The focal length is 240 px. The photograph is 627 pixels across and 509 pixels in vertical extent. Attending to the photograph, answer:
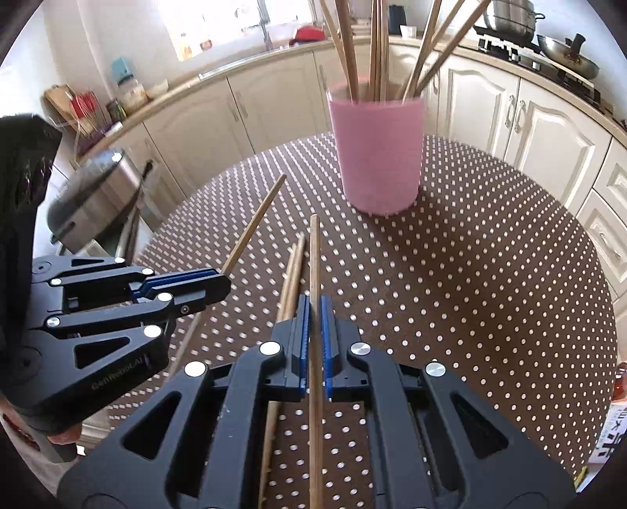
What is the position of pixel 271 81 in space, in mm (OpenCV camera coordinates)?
(-200, -775, 943)

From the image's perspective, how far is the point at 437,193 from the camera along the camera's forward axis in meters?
0.254

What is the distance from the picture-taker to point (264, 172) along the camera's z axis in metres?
0.343

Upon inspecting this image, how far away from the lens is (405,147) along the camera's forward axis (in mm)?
182

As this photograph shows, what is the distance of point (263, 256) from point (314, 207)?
3.21 inches

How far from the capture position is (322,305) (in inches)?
4.65

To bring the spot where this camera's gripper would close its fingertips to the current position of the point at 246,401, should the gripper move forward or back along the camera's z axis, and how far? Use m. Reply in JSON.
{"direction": "back", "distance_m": 0.074}

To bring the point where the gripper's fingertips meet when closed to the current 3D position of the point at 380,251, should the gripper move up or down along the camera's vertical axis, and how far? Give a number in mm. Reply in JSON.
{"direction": "up", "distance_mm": 30}

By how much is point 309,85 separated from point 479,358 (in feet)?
4.163

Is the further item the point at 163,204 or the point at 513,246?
the point at 163,204

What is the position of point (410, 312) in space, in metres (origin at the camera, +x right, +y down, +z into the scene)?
(0.079, 0.055, 0.183)

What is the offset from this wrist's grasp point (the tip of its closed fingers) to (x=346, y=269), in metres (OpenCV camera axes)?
(0.028, -0.014, 0.090)

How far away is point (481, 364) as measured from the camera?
0.458 feet

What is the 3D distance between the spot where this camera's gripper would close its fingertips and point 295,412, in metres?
0.093

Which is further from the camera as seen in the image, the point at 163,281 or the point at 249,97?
the point at 249,97

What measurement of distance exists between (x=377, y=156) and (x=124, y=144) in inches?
47.16

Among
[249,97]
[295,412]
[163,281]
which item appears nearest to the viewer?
[163,281]

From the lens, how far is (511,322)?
0.493 feet

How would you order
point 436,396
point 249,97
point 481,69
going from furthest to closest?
1. point 249,97
2. point 481,69
3. point 436,396

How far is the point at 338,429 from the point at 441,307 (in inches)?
5.04

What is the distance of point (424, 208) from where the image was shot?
0.244 m

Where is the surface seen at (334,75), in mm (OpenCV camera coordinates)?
(109, -885, 1033)

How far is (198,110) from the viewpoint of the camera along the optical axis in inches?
35.25

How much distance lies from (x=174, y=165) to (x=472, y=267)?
1.256m

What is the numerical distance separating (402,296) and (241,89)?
112.6 cm

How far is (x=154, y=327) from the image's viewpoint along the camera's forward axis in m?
0.086

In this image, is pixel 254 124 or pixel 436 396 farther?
pixel 254 124
